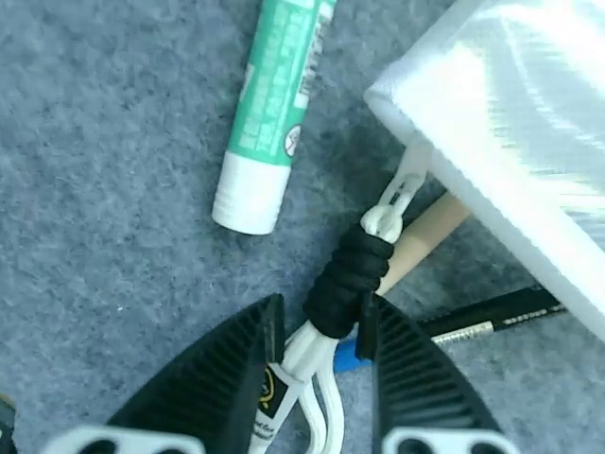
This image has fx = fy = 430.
**What distance separates the wooden pencil near <426, 235> from the camera in inches? Roughly is fine. Tell me briefly.**
Approximately 5 inches.

**Figure out whether the green glue stick near <273, 114> or the point at <162, 130> is nearer the camera. Tell me briefly.**
The green glue stick near <273, 114> is closer.

**Would the point at <309, 215> be farther from the viewpoint than the point at <153, 391>?**
yes

**Which object, the point at <434, 295> or the black wrap near <345, 275>, has more distance to the camera? Tell me briefly.**
The point at <434, 295> lies farther out.

